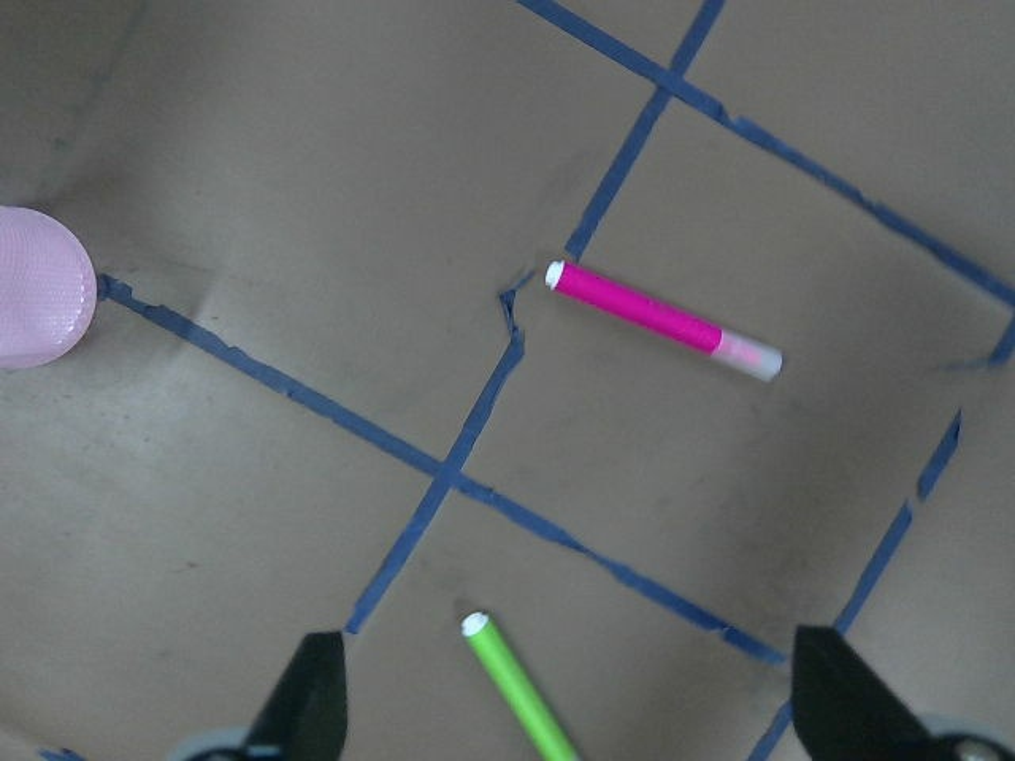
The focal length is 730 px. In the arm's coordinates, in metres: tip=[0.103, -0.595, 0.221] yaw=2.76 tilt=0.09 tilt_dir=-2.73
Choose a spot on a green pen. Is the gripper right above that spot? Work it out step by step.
Green pen: pixel (516, 690)
Going straight down, the gripper lands at: (508, 480)
Offset right in the image ≈ 0.002 m
Offset up in the image ≈ -0.111 m
Image right, in the arm's axes = (cos(yaw), sin(yaw)) = (cos(2.76), sin(2.76)) = (-0.928, 0.372)
Image up, in the arm's axes = (-sin(yaw), cos(yaw)) = (-0.372, -0.928)
Move = offset right · image right + offset up · image up = 0.002 · (-0.928, 0.372) + (-0.111) · (-0.372, -0.928) = (0.039, 0.104) m
New position = tip + move = (0.103, -0.595) + (0.039, 0.104) = (0.142, -0.491) m
Length of the move = √(0.039² + 0.104²) = 0.111 m
Lined up (within 0.02 m)? 0.111 ≥ 0.02, so no
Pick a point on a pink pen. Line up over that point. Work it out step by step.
Pink pen: pixel (662, 321)
Going straight down, the gripper lands at: (508, 480)
Offset right in the image ≈ 0.080 m
Offset up in the image ≈ 0.082 m
Image right, in the arm's axes = (cos(yaw), sin(yaw)) = (cos(2.76), sin(2.76)) = (-0.928, 0.372)
Image up, in the arm's axes = (-sin(yaw), cos(yaw)) = (-0.372, -0.928)
Move = offset right · image right + offset up · image up = 0.080 · (-0.928, 0.372) + 0.082 · (-0.372, -0.928) = (-0.105, -0.046) m
New position = tip + move = (0.103, -0.595) + (-0.105, -0.046) = (-0.002, -0.641) m
Length of the move = √((-0.105)² + (-0.046)²) = 0.115 m
Lined up already (within 0.02 m)? 0.115 ≥ 0.02, so no
